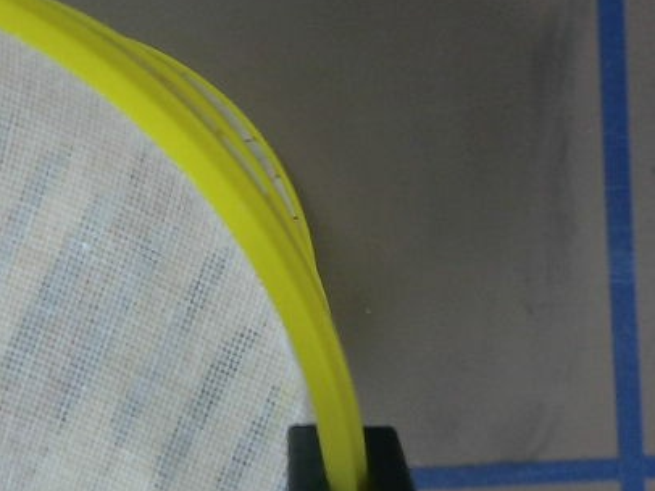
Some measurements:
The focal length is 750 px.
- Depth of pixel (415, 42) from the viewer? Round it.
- approximately 29 centimeters
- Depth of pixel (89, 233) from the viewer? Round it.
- approximately 16 centimeters
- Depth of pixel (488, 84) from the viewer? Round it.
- approximately 29 centimeters
